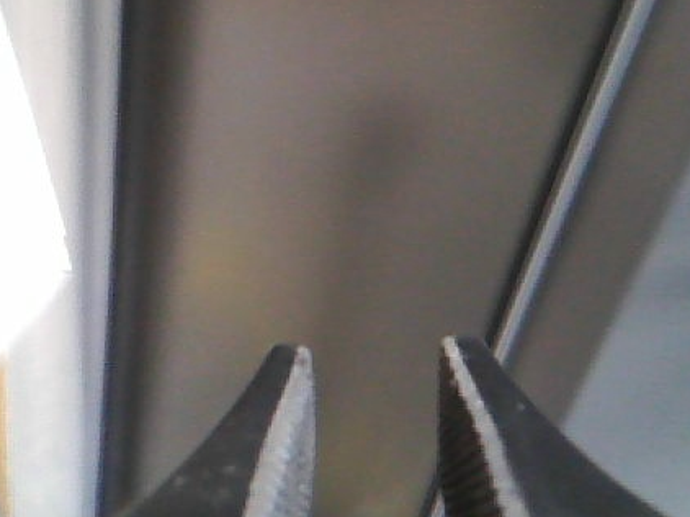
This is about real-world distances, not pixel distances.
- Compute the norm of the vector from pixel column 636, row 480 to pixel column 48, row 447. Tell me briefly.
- Close to 986 mm.
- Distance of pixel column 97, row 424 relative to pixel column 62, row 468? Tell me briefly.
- It's about 113 mm.
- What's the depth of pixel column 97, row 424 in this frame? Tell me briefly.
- 1277 mm, roughly.
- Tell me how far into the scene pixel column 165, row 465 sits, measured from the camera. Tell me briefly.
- I'd say 1173 mm.
